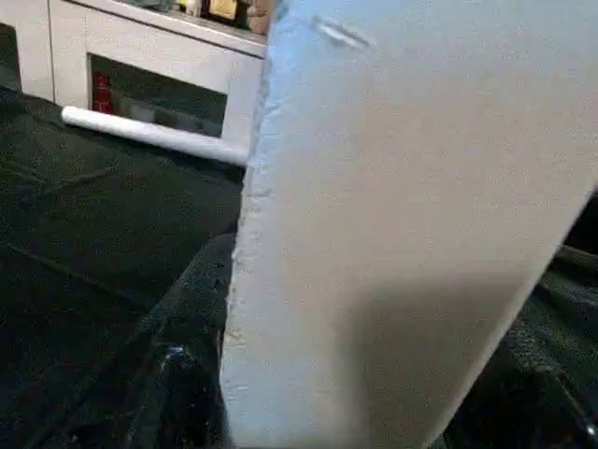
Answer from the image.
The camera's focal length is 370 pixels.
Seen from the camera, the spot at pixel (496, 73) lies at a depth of 4.8 centimetres.
